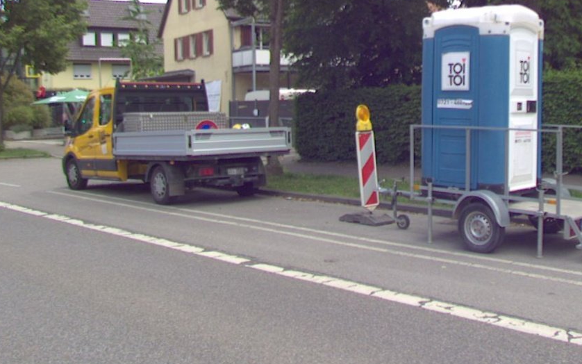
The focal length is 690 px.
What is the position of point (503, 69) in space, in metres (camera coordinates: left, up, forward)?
(-2.38, 1.23, 7.52)

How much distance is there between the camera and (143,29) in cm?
6633

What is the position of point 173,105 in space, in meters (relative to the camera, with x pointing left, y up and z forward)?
(2.38, 1.55, 14.48)

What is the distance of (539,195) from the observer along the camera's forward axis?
8217 mm

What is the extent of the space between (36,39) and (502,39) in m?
25.0

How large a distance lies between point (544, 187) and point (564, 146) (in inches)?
59.3

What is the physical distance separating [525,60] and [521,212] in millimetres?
1703

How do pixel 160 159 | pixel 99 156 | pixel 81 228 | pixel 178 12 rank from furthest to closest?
pixel 178 12 → pixel 99 156 → pixel 160 159 → pixel 81 228

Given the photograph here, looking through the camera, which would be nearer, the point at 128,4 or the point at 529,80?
the point at 529,80

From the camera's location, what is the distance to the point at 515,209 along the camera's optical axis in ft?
25.0

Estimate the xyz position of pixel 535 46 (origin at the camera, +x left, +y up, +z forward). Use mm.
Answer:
(-2917, 1565, 7914)

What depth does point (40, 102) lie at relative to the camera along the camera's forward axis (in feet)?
160

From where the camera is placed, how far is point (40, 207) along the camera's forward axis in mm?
13292

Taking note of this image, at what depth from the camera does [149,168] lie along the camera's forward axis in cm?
1268

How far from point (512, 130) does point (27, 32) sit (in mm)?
26167

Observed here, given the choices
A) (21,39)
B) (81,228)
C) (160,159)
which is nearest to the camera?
(81,228)

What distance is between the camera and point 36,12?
2875cm

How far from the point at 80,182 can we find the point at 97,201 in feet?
5.52

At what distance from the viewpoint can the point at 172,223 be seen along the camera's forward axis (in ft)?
35.1

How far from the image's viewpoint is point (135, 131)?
1337 centimetres

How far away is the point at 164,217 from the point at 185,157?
0.98 m

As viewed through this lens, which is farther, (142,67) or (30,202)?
(142,67)

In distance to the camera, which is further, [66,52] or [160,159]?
[66,52]
